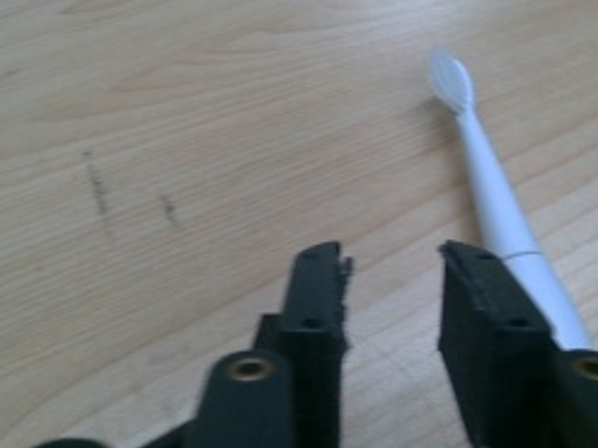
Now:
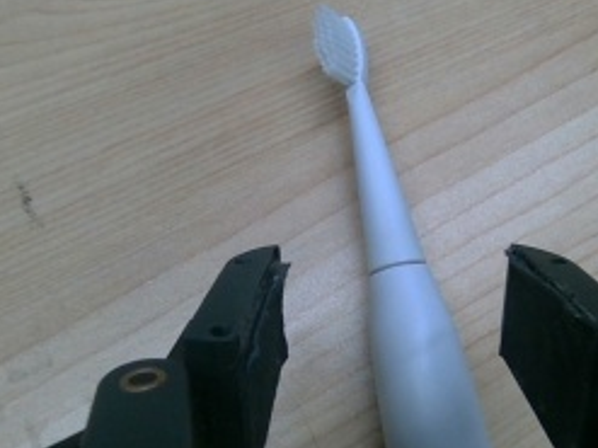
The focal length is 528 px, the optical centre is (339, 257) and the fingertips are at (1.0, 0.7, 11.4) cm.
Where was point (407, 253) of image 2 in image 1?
[527, 245]
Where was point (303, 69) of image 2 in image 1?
[412, 105]
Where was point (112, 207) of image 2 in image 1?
[245, 215]
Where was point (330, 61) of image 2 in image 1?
[446, 91]
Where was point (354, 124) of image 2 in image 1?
[467, 143]
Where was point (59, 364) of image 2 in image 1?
[196, 350]
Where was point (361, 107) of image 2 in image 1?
[473, 129]
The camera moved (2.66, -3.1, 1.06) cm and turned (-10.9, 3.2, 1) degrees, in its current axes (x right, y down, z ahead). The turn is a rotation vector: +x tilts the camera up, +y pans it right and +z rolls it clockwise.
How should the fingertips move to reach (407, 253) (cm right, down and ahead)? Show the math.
Match in image 1: (527, 245)
Lens distortion: small
Without the rotation = (527, 245) rotated by (10.9, -3.2, -1) degrees = (497, 141)
Shift in y = 141 - 253 = -112 px
Pixels from centre = 141 - 257 = -116 px
Depth = (focal length * move down - pixels from centre * move ahead) / shift = (528 * (-3.1) - (-116) * 1.06) / (-112) = (-1636.8 - (-122.96)) / (-112) = -1513.84 / (-112) = 13.5 cm
Right of the camera = (x - centre x) * depth / focal length = (407 - 339) * 13.5 / 528 = 1.7 cm
Down from the camera = (y - centre y) * depth / focal length = (253 - 257) * 13.5 / 528 = -0.1 cm
Offset = (right, down, depth) - fingertips = (1.7, -0.1, 13.5) - (1.0, 0.7, 11.4) = (0.7, -0.8, 2.1) cm
If I closed now, would that point be between the fingertips? no
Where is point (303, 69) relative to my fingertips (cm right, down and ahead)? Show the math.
Match in image 1: (412, 105)
Lens distortion: small
Without the rotation = (412, 105) rotated by (10.9, -3.2, -1) degrees = (383, -11)
Shift in x = 383 - 303 = 80 px
Pixels from centre = 383 - 339 = 44 px
Depth = (focal length * move right - pixels from centre * move ahead) / shift = (528 * 2.66 - 44 * 1.06) / 80 = (1404.48 - 46.64) / 80 = 1357.84 / 80 = 17.0 cm
Right of the camera = (x - centre x) * depth / focal length = (303 - 339) * 17.0 / 528 = -1.2 cm
Down from the camera = (y - centre y) * depth / focal length = (69 - 257) * 17.0 / 528 = -6.1 cm
Offset = (right, down, depth) - fingertips = (-1.2, -6.1, 17.0) - (1.0, 0.7, 11.4) = (-2.2, -6.8, 5.6) cm
If I closed now, would that point be between the fingertips? no
